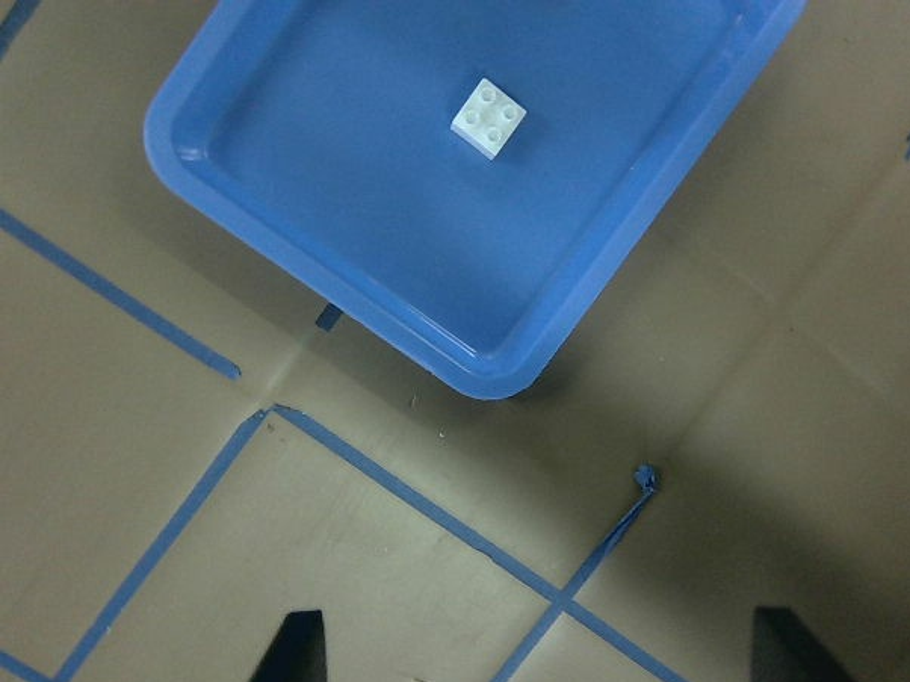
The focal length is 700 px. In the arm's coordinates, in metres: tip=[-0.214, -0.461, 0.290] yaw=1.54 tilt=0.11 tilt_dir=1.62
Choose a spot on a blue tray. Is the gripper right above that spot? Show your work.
Blue tray: at (297, 124)
Spot straight below the gripper: (462, 407)
Gap right in the image ≈ -0.094 m
Gap up in the image ≈ 0.177 m
Image right, in the arm's axes = (cos(yaw), sin(yaw)) = (cos(1.54), sin(1.54)) = (0.031, 1.000)
Image up, in the arm's axes = (-sin(yaw), cos(yaw)) = (-1.000, 0.031)
Move = gap right * image right + gap up * image up = -0.094 * (0.031, 1.000) + 0.177 * (-1.000, 0.031) = (-0.180, -0.089) m
Target = tip + move = (-0.214, -0.461) + (-0.180, -0.089) = (-0.394, -0.550) m
Length of the move = sqrt((-0.180)^2 + (-0.089)^2) = 0.201 m
Lined up (within 0.02 m)? 0.201 >= 0.02, so no
